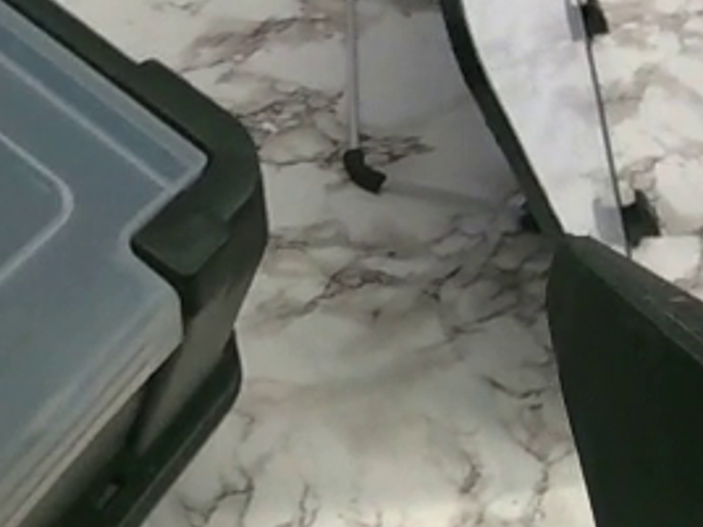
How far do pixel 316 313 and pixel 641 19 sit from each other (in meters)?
0.35

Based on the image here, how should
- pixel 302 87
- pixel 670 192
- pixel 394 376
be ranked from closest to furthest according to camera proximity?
1. pixel 394 376
2. pixel 302 87
3. pixel 670 192

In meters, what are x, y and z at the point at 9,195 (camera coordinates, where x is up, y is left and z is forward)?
(0.014, 0.073, 0.213)

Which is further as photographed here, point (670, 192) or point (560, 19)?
point (670, 192)

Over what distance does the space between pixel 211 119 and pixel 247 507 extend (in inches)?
8.48

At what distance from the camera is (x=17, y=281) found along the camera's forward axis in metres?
0.20

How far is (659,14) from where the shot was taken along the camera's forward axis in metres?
0.70

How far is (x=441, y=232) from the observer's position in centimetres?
52.8

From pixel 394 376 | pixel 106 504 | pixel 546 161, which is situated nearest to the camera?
pixel 106 504

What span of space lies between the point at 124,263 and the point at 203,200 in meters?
0.03

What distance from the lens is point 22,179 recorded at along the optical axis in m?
0.22

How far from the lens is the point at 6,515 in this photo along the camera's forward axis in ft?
0.62

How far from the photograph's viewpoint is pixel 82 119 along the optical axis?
230 mm

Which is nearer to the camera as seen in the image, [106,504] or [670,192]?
[106,504]

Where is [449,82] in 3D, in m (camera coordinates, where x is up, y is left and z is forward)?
(0.104, -0.056, 0.588)

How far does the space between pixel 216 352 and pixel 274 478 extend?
152 mm

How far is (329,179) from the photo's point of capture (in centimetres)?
51.8

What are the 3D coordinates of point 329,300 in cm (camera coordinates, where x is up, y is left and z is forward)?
(-1.6, 1.1, 48.2)

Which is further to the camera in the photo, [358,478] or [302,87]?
[302,87]

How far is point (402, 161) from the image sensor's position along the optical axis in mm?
543

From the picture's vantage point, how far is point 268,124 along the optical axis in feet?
1.71

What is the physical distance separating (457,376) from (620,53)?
0.28 m

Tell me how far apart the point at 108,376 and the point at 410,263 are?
31.4 cm
